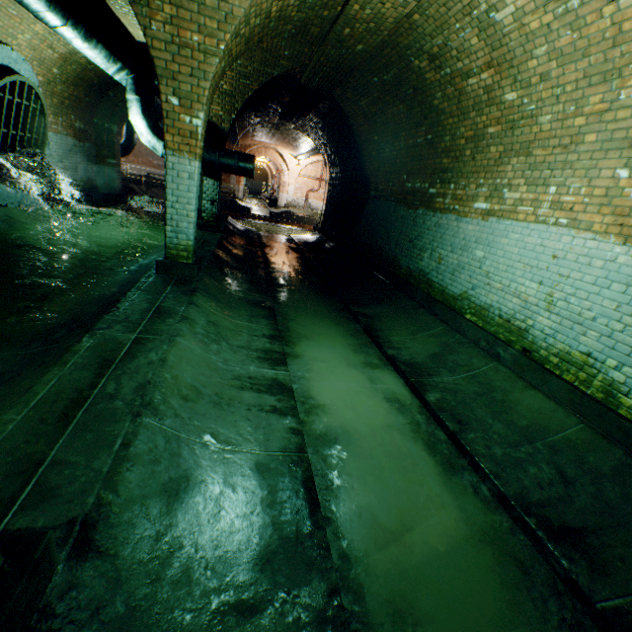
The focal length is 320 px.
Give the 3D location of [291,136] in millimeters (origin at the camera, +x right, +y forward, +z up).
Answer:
(-1391, 18172, 10307)

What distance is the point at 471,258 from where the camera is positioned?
5414 millimetres

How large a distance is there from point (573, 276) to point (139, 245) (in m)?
8.73

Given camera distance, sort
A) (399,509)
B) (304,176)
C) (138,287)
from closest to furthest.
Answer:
(399,509), (138,287), (304,176)

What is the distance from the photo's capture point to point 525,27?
3.68 metres

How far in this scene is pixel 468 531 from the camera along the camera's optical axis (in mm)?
2439

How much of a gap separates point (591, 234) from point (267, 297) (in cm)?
487

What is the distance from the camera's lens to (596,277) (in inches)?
138

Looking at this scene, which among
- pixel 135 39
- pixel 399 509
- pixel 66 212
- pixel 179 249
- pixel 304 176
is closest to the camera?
pixel 399 509

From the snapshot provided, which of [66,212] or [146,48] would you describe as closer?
[146,48]

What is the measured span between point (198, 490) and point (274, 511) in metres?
0.52

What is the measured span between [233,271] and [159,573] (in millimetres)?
6083

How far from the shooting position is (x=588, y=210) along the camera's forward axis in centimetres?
364

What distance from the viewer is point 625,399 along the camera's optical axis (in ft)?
10.4

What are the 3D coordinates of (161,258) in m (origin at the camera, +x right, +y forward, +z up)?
(-2.55, 5.21, 0.95)

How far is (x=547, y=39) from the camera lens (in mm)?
3582

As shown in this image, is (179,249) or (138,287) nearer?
(138,287)

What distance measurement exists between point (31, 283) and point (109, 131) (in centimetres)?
1034

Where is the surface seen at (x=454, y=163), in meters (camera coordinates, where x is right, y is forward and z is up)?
(2.60, 5.92, 2.86)

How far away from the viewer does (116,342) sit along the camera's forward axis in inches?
121

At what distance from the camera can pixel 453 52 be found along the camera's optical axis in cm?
476

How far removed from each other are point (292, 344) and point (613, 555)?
12.5ft

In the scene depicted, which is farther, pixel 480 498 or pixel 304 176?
pixel 304 176
